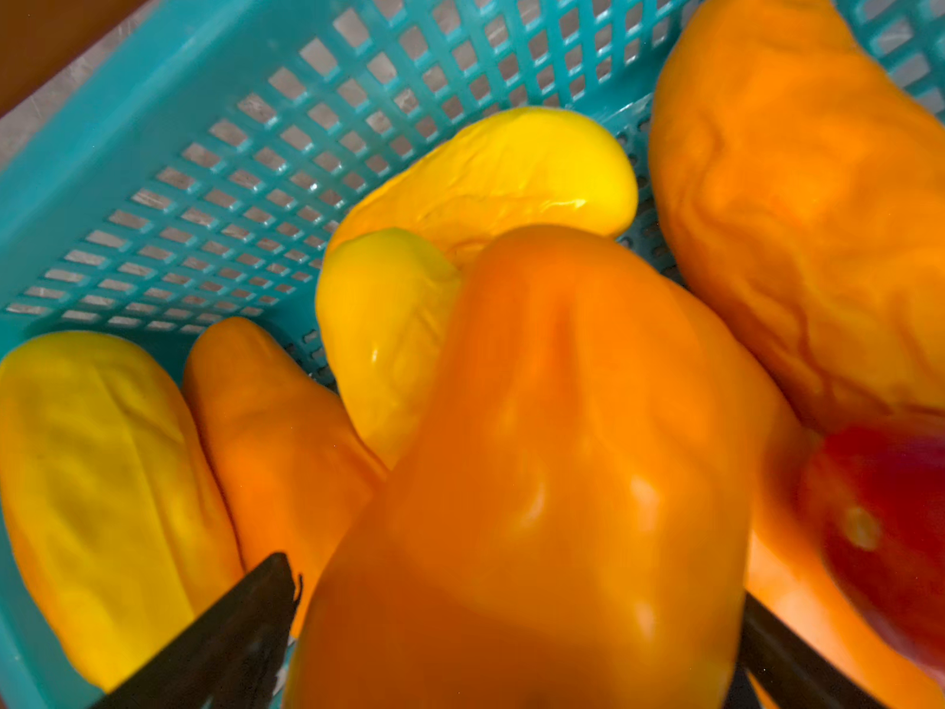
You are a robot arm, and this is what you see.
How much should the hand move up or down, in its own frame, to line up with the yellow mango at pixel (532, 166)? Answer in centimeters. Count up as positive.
7.9
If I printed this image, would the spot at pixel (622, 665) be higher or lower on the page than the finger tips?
lower
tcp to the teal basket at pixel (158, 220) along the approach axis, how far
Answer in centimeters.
6.3
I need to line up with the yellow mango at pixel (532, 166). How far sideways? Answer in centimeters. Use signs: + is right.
1.4
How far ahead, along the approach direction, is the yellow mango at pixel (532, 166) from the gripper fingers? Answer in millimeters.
71
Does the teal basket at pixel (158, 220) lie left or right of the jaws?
left
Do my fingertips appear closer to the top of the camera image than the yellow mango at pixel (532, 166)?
no
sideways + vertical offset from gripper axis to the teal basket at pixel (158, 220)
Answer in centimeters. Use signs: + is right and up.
[-10.1, 6.6]
